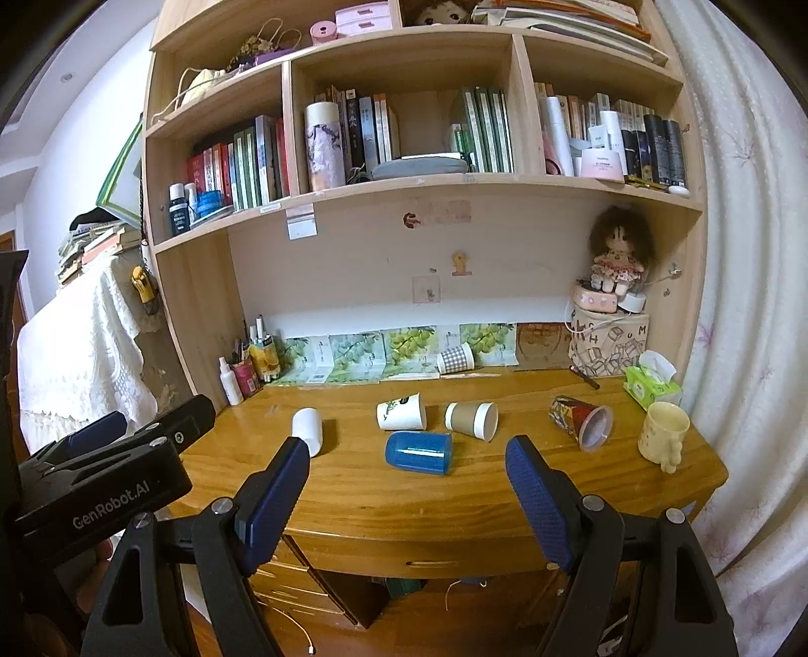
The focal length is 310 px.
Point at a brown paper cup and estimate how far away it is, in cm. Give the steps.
Pixel: (471, 420)
Opposite edges: (444, 420), (497, 422)
Apparent span = sqrt((497 - 444)**2 + (422 - 420)**2) = 53 px
Real span ~ 9.9 cm
Distance = focal length * real span / apparent span = 310 * 9.9 / 53 = 57.9 cm
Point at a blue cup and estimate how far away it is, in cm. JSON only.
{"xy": [418, 452], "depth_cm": 47.7}
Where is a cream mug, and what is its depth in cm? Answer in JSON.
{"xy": [663, 436], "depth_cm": 37.6}
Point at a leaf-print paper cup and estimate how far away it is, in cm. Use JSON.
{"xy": [400, 411], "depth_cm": 57.5}
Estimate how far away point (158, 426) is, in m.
0.099
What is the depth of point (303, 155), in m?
0.423
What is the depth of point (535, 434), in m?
0.545
